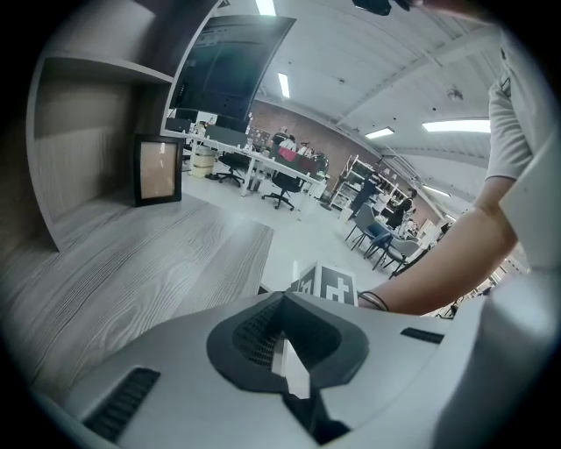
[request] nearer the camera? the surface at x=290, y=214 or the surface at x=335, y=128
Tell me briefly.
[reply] The surface at x=290, y=214 is closest.
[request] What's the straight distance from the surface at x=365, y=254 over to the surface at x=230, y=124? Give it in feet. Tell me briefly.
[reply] About 11.1 feet apart.
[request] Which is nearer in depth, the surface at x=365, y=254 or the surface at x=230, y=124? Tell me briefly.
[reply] The surface at x=230, y=124, by the look of it.
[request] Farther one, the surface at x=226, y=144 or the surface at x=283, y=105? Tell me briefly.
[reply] The surface at x=283, y=105 is the more distant one.
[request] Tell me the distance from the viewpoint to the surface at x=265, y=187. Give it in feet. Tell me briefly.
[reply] Looks like 10.9 feet.
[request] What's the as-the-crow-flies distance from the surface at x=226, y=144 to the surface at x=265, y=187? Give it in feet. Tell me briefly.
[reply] Somewhere around 5.0 feet.
